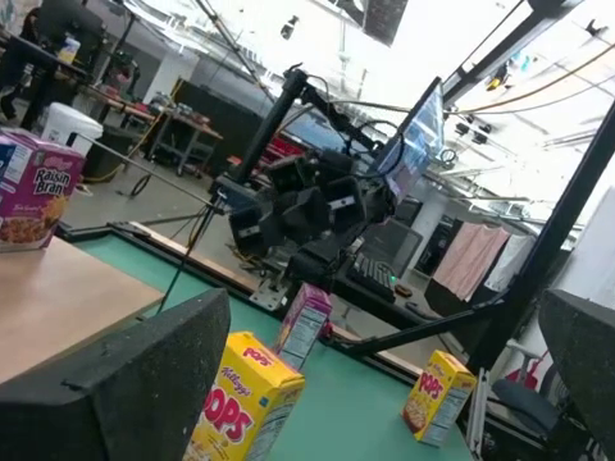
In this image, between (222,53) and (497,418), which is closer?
(497,418)

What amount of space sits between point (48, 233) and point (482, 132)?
451.1 centimetres

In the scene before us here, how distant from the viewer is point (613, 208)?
119.79 inches

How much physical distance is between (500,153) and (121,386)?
4.79 meters

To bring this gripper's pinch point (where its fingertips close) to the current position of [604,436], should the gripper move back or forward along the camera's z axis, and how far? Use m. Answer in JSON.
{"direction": "back", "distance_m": 0.030}

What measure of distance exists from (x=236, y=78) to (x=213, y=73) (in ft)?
0.82

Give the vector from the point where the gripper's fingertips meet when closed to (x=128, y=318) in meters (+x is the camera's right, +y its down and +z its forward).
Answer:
(-0.213, 0.075, 0.359)

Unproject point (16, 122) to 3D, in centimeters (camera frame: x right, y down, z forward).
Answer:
(-231.6, -86.4, 355.0)

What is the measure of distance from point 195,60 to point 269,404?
15.685ft

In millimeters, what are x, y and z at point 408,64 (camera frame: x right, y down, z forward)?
(1078, -1769, 4344)

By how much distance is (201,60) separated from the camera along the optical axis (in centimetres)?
453.5

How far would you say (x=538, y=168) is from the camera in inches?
163.38

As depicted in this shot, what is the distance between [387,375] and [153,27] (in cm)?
467.8

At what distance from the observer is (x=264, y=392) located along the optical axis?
30.9 cm

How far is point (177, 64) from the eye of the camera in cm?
454.4

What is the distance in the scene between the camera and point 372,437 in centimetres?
53.1

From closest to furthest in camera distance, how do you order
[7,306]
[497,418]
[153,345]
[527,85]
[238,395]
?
[153,345] → [238,395] → [7,306] → [497,418] → [527,85]

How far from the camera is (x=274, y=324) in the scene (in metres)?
0.74

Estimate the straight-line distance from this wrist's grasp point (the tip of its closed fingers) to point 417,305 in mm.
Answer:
1279

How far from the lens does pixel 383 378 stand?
0.73 meters

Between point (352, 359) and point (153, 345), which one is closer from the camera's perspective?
point (153, 345)

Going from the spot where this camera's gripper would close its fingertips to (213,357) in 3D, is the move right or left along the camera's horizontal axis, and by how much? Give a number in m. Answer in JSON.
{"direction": "left", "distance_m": 0.043}

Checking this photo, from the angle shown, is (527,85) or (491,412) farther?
(527,85)

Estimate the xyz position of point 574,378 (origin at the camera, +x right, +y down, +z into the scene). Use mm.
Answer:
(60, 33, 86)

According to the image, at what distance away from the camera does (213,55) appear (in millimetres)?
4466

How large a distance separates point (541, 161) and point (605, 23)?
1.62 meters

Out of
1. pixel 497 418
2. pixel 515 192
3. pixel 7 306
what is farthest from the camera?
pixel 515 192
